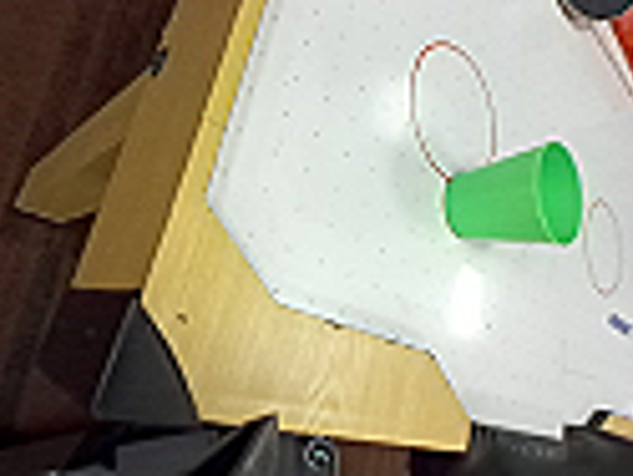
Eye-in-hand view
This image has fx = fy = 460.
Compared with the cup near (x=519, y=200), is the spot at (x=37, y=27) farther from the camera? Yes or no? Yes.
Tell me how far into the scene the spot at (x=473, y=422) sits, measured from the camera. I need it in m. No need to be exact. Looks like 0.37 metres.
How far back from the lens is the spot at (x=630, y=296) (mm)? That's 612 millimetres.
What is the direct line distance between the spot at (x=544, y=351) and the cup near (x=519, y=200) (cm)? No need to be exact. 22 centimetres or so.
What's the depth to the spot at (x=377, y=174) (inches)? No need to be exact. It's roughly 13 inches from the lens.
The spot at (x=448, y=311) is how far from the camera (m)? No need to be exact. 0.36 metres.
